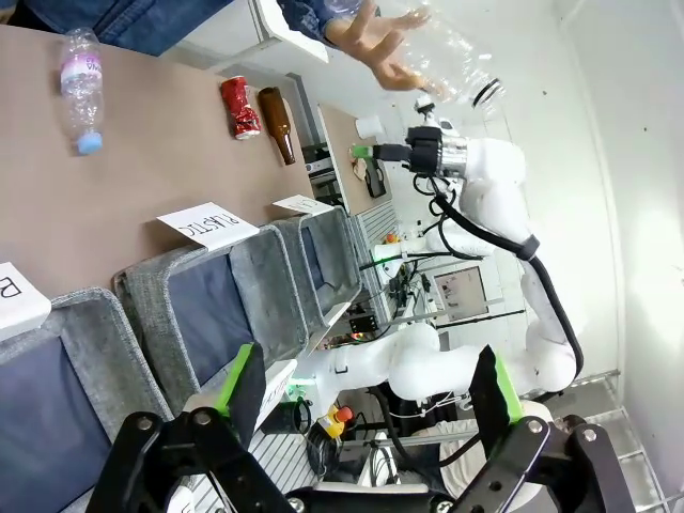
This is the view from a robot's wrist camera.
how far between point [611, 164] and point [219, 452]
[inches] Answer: Around 135.5 in, point to point.
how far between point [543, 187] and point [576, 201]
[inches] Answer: Around 13.0 in, point to point.
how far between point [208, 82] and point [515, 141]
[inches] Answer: Around 115.4 in, point to point.
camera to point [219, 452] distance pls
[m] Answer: Looks like 0.087 m.
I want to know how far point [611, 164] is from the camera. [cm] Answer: I'd estimate 256.3 cm.
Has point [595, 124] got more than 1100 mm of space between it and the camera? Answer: yes
